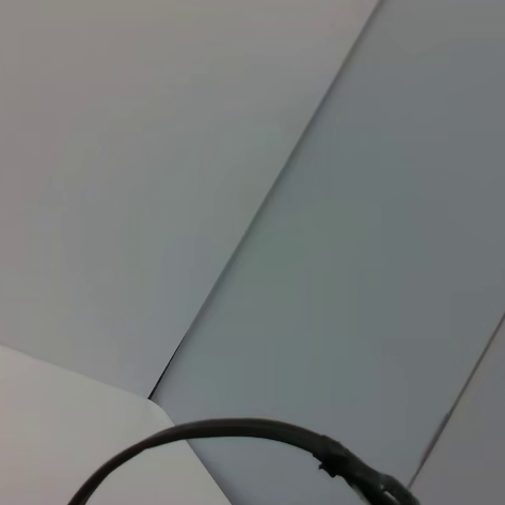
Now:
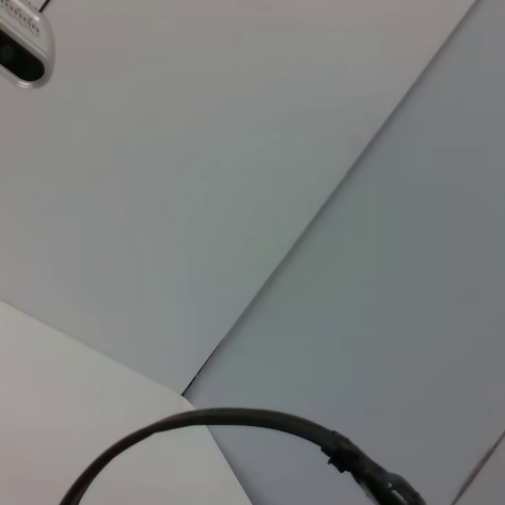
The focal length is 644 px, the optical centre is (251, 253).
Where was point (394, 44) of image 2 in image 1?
[319, 28]
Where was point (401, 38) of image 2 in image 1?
[326, 22]
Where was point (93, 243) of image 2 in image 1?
[40, 258]
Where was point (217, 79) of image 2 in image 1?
[146, 80]
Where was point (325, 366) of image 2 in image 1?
[285, 353]
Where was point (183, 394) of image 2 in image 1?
[149, 397]
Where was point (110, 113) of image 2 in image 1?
[41, 125]
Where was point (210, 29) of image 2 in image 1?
[133, 30]
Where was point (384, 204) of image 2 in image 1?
[326, 187]
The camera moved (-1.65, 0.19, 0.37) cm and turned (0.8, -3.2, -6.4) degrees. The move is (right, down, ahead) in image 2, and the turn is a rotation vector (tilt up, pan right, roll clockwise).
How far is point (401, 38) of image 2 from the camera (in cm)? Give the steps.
Match in image 1: (326, 22)
Lens distortion: small
Corrected for the turn = (326, 22) rotated by (-0.8, 3.2, 6.4) degrees = (387, 42)
Shift in x = 387 − 401 = -14 px
Pixels from centre = 387 − 251 = 136 px
Depth = (focal length × move right − pixels from centre × move ahead) ÷ shift = (644 × (-1.65) − 136 × 0.37) ÷ (-14) = (-1062.6 − 50.32) ÷ (-14) = -1112.92 ÷ (-14) = 79.5 cm
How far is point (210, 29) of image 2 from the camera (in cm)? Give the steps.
Match in image 1: (133, 30)
Lens distortion: small
Corrected for the turn = (133, 30) rotated by (-0.8, 3.2, 6.4) degrees = (195, 32)
Shift in x = 195 − 210 = -15 px
Pixels from centre = 195 − 251 = -56 px
Depth = (focal length × move right − pixels from centre × move ahead) ÷ shift = (644 × (-1.65) − (-56) × 0.37) ÷ (-15) = (-1062.6 − (-20.72)) ÷ (-15) = -1041.88 ÷ (-15) = 69.5 cm
